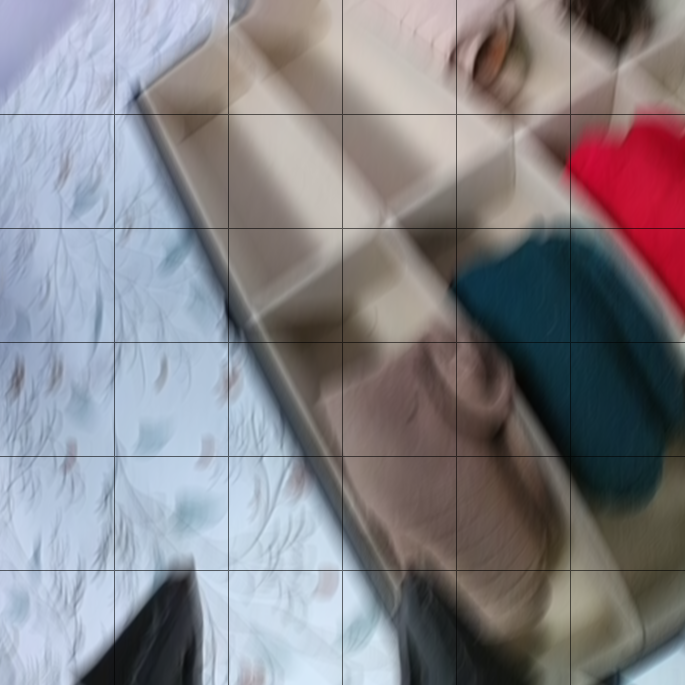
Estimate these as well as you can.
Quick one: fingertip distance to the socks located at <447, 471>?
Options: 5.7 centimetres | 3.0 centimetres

5.7 centimetres

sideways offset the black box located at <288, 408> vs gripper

Left: 0.2 centimetres

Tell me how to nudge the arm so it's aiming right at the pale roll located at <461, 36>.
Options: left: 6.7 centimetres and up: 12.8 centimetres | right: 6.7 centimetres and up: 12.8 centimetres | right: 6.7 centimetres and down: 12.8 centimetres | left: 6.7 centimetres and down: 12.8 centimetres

right: 6.7 centimetres and up: 12.8 centimetres

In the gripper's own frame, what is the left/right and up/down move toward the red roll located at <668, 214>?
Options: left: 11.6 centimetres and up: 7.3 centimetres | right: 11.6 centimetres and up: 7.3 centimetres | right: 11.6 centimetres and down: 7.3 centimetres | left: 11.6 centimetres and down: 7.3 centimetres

right: 11.6 centimetres and up: 7.3 centimetres

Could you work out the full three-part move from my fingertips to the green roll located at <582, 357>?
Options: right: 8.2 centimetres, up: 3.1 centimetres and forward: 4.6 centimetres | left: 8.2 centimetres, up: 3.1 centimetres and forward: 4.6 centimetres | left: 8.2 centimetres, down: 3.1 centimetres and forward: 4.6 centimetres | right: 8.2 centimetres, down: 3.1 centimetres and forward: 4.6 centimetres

right: 8.2 centimetres, up: 3.1 centimetres and forward: 4.6 centimetres

